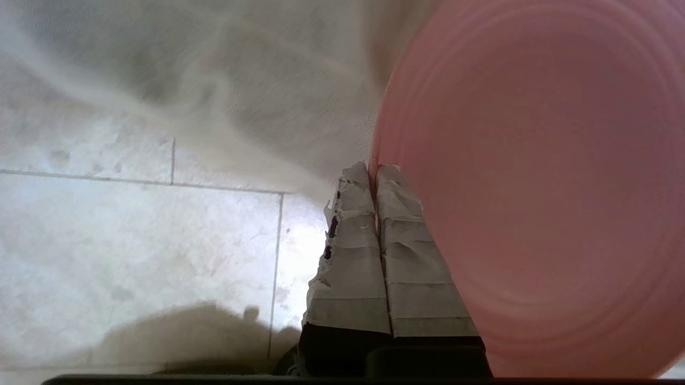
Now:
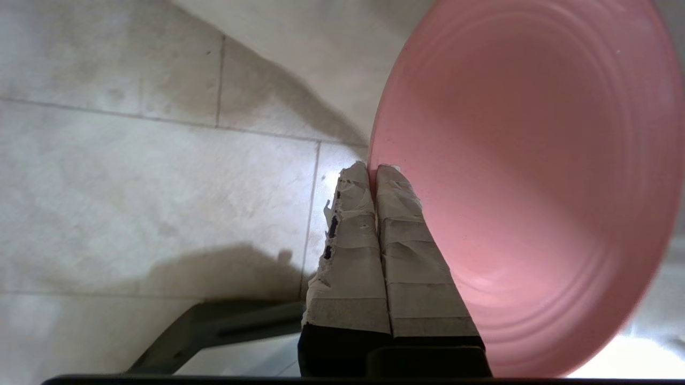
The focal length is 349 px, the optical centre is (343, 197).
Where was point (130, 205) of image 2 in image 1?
[80, 269]
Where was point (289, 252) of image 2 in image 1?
[255, 309]
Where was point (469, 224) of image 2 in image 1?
out of view
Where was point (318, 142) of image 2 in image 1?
[280, 194]
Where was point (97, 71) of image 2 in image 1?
[39, 132]
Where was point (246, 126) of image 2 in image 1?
[204, 181]
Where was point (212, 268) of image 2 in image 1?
[172, 331]
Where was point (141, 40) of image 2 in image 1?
[86, 99]
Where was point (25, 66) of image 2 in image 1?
out of view
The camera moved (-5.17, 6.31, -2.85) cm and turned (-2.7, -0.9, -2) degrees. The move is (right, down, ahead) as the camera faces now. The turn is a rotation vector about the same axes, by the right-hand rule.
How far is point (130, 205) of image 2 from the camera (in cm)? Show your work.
Match in image 1: (80, 269)
Lens distortion: small
Corrected for the turn = (80, 269) rotated by (2.7, 0.9, 2) degrees = (88, 242)
Shift in x = 88 - 130 = -42 px
Pixels from centre = 88 - 343 = -255 px
Depth = (focal length * move right - pixels from centre * move ahead) / shift = (349 * (-5.17) - (-255) * (-2.85)) / (-42) = (-1804.33 - 726.75) / (-42) = -2531.08 / (-42) = 60.3 cm
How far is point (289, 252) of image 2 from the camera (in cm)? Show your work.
Match in image 1: (255, 309)
Lens distortion: small
Corrected for the turn = (255, 309) rotated by (2.7, 0.9, 2) degrees = (258, 288)
Shift in y = 288 - 252 = 36 px
Pixels from centre = 288 - 197 = 91 px
Depth = (focal length * move down - pixels from centre * move ahead) / shift = (349 * 6.31 - 91 * (-2.85)) / 36 = (2202.19 - (-259.35)) / 36 = 2461.54 / 36 = 68.4 cm
